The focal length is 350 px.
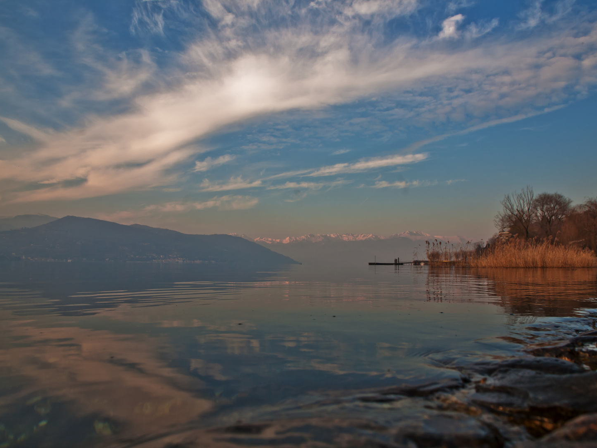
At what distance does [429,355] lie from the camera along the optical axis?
4383mm

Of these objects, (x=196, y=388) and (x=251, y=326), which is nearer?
(x=196, y=388)

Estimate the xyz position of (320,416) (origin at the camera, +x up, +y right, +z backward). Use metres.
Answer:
(-1.45, 0.17, -2.66)

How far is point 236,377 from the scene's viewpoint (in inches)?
150

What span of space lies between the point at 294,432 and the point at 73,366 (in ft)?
11.0

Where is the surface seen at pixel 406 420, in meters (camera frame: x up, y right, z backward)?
(-1.39, 0.77, -2.49)

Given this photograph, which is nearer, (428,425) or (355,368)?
(428,425)

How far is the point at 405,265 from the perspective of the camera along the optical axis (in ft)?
245

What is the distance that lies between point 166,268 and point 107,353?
5605cm

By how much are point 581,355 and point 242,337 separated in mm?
4593

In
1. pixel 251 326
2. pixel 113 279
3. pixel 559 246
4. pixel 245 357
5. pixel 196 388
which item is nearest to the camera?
pixel 196 388

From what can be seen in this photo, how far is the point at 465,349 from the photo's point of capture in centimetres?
461

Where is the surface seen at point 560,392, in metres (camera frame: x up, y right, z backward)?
(-1.33, 2.06, -2.74)

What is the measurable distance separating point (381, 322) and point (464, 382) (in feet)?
11.7

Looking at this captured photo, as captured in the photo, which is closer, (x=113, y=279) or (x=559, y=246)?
(x=113, y=279)

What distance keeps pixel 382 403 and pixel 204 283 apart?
60.6ft

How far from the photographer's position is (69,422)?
2.86m

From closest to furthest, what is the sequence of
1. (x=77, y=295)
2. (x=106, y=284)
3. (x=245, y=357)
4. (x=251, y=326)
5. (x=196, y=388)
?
(x=196, y=388), (x=245, y=357), (x=251, y=326), (x=77, y=295), (x=106, y=284)

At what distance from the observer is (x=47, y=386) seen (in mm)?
3693

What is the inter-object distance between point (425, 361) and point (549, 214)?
70.5 meters

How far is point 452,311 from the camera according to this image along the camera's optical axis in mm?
8263

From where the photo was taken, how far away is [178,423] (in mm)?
2721

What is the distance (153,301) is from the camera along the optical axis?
1116 centimetres
